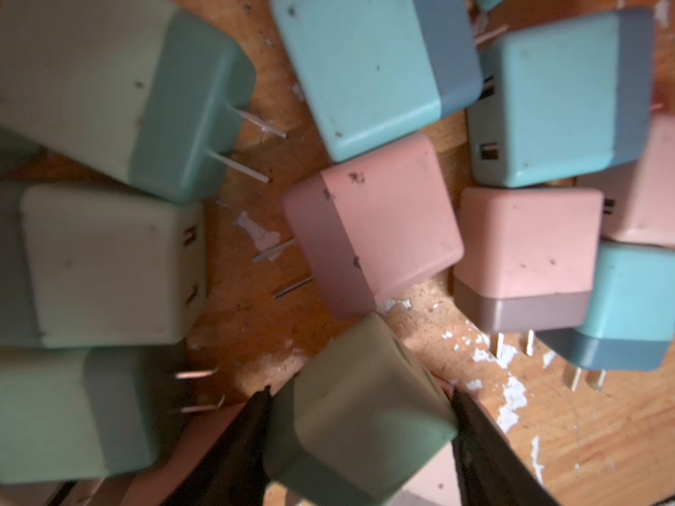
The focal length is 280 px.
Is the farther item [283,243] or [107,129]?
[283,243]

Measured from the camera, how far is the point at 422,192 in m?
0.079

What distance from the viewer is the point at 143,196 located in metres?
0.077

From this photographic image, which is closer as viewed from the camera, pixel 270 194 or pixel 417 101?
pixel 417 101

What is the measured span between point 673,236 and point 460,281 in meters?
0.072

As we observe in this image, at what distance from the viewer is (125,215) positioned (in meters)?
0.075

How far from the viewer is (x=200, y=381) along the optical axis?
11.7 cm

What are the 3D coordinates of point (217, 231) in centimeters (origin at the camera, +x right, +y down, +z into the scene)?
(-4.1, -0.7, 10.3)

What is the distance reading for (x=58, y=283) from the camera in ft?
0.254

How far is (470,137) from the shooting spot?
0.320 feet

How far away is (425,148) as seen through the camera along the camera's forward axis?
0.076 metres

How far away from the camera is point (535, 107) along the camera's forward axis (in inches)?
2.96

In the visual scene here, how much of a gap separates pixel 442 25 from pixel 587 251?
3.13 inches

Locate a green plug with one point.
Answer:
(360,421)

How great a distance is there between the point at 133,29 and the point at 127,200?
3.6 centimetres

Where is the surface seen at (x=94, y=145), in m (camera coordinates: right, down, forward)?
(-0.057, -0.024, 0.071)

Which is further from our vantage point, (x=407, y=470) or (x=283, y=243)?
(x=283, y=243)
